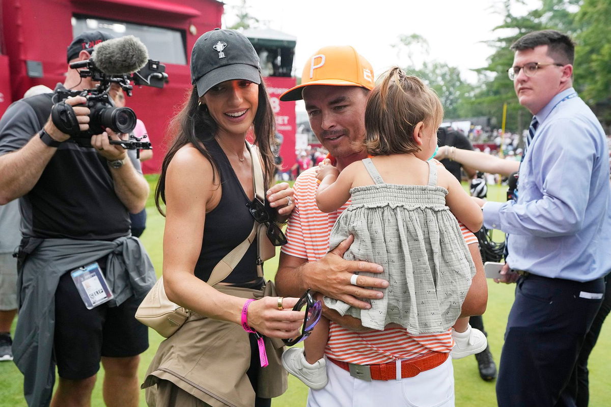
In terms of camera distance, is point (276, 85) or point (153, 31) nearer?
point (153, 31)

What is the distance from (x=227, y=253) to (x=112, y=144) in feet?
3.29

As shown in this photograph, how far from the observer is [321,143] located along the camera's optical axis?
2150 mm

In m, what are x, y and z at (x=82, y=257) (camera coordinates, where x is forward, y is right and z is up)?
(2.51, -1.22, -0.30)

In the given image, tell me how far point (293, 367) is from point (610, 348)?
13.0 ft

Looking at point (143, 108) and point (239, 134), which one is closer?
point (239, 134)

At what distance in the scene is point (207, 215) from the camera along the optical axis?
1.77 metres

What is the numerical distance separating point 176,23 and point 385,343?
31.3 ft

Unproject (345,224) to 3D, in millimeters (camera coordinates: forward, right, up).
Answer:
(1609, 140, -75)

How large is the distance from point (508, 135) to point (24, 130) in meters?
46.0

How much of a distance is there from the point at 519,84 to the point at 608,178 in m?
0.77

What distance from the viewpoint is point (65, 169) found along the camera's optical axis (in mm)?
2451

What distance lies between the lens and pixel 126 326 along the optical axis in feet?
8.87

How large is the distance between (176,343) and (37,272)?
3.79ft

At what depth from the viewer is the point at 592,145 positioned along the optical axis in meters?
2.37

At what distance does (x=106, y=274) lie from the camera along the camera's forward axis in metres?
2.59

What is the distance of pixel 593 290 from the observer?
7.97ft

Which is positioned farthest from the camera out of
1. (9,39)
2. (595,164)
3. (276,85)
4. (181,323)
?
(276,85)

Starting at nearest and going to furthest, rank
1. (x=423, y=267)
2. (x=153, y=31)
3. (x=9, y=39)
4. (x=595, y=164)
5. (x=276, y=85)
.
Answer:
1. (x=423, y=267)
2. (x=595, y=164)
3. (x=9, y=39)
4. (x=153, y=31)
5. (x=276, y=85)

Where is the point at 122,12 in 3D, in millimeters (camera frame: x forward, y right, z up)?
(9047, -3602, 3758)

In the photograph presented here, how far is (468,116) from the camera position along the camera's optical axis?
72.4 m

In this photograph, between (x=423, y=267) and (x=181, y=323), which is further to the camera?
(x=181, y=323)

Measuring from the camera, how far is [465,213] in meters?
1.68
